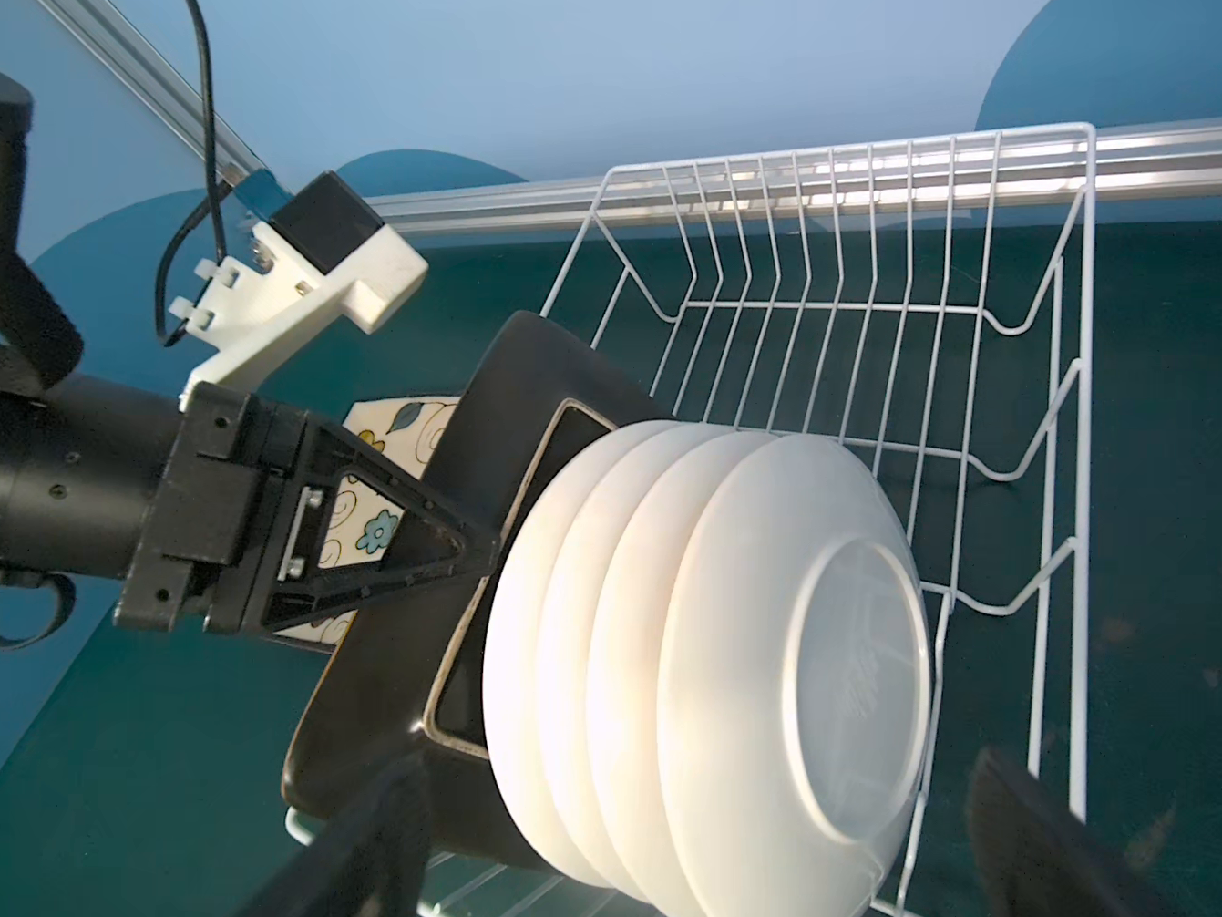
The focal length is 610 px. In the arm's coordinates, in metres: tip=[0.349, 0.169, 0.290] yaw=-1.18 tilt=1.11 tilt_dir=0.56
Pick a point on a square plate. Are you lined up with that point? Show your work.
Square plate: pixel (394, 691)
Going straight down, the gripper lands at: (833, 863)
Offset right in the picture ≈ -0.137 m
Offset up in the picture ≈ 0.045 m
Picture right, in the arm's axes = (cos(yaw), sin(yaw)) = (cos(-1.18), sin(-1.18)) = (0.381, -0.925)
Picture up, in the arm's axes = (-sin(yaw), cos(yaw)) = (0.925, 0.381)
Move = offset right * picture right + offset up * picture up = -0.137 * (0.381, -0.925) + 0.045 * (0.925, 0.381) = (-0.011, 0.144) m
New position = tip + move = (0.349, 0.169) + (-0.011, 0.144) = (0.338, 0.313) m
Length of the move = sqrt((-0.011)^2 + 0.144^2) = 0.144 m
Lined up (within 0.02 m)? 0.144 >= 0.02, so no
